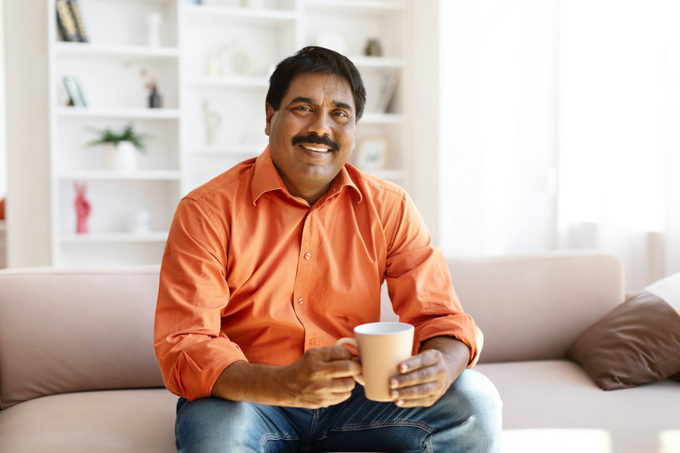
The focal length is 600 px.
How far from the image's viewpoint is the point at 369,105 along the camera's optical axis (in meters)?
4.28

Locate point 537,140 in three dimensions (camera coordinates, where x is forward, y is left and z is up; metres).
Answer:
(3.47, -1.13, 0.50)

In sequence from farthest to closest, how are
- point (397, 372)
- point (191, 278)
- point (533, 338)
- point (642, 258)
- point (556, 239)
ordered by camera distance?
point (556, 239) > point (642, 258) > point (533, 338) > point (191, 278) > point (397, 372)

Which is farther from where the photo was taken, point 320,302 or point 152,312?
point 152,312

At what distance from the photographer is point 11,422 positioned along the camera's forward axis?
141 centimetres

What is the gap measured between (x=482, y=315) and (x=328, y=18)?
2953mm

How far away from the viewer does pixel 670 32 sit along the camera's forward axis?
2.49 m

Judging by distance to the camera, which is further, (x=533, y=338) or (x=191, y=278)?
(x=533, y=338)

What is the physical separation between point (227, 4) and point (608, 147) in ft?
8.20

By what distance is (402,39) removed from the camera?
409 cm

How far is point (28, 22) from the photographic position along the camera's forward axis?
3.49 m

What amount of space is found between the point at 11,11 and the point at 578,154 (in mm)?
3248

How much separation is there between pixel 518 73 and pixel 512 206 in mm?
772

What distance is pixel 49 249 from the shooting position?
11.7 feet

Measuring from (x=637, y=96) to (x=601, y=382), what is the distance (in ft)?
5.27

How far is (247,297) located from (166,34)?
2.94 metres

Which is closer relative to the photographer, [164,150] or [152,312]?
[152,312]

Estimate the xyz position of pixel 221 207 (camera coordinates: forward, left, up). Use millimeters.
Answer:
(1333, 260, 43)

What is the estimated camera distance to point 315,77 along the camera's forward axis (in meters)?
1.40

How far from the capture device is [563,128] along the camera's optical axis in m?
3.27

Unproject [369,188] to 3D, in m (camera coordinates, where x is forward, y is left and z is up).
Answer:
(1.49, -0.07, 0.09)

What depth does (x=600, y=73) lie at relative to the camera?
296 cm

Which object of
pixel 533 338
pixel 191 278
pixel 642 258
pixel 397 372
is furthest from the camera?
pixel 642 258
